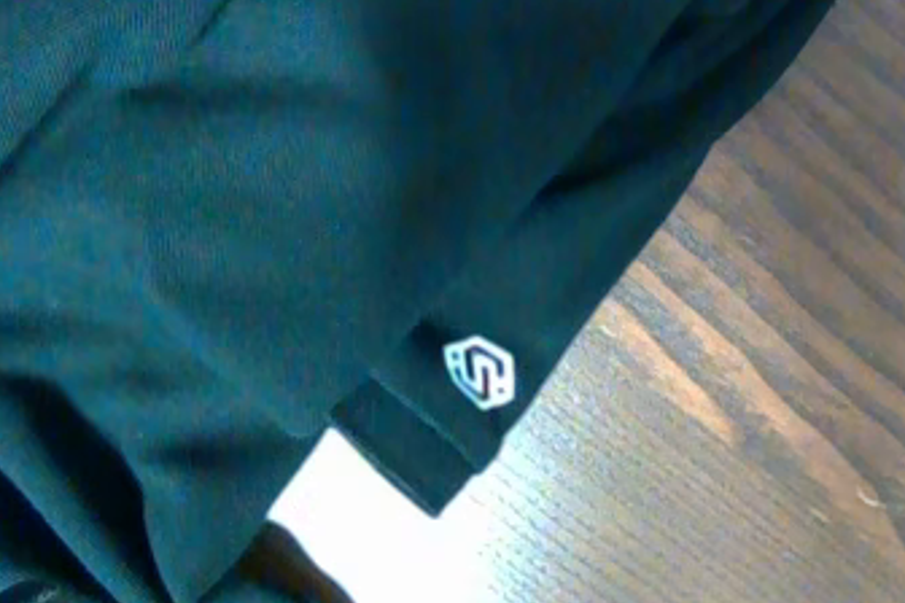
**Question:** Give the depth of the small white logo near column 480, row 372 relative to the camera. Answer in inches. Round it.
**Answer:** 8 inches

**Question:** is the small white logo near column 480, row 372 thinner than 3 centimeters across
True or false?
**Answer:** true

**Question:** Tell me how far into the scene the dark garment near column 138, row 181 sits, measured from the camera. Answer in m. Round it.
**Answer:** 0.18 meters

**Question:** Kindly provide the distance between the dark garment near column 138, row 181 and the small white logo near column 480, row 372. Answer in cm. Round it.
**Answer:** 9 centimeters

